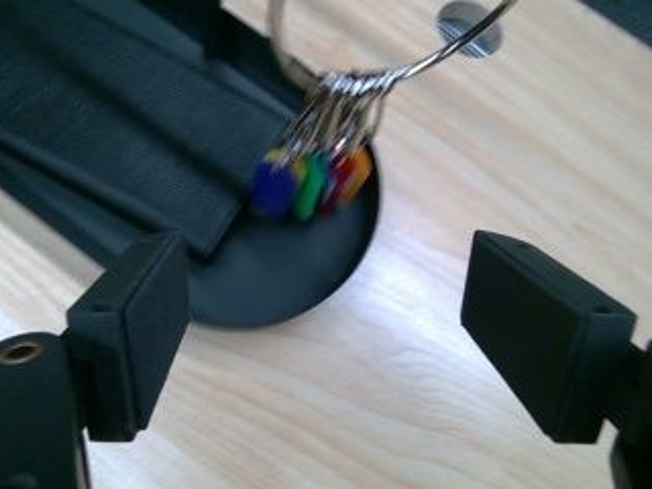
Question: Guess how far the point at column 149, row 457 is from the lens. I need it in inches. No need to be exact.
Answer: 8

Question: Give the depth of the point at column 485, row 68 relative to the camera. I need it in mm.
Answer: 321

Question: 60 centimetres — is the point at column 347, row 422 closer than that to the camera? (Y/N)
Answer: Y

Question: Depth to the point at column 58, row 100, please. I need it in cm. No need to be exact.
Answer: 23

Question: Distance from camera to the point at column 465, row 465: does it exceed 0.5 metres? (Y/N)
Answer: N

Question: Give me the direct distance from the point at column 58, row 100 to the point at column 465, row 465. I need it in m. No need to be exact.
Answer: 0.30

